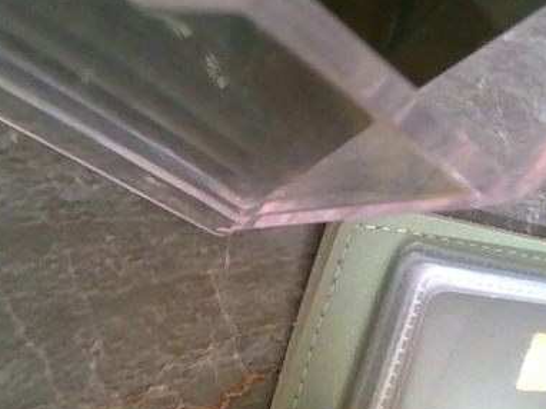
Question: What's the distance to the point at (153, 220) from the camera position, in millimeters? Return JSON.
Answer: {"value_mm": 78}

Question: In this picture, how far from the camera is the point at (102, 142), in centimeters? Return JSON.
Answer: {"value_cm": 7.3}

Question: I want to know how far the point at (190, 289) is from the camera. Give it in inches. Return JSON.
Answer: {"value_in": 3.2}

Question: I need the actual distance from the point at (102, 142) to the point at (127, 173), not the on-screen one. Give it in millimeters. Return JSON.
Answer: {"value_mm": 5}

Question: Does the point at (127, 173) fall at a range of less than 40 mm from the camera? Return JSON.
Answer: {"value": false}

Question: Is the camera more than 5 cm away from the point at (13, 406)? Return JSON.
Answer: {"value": true}

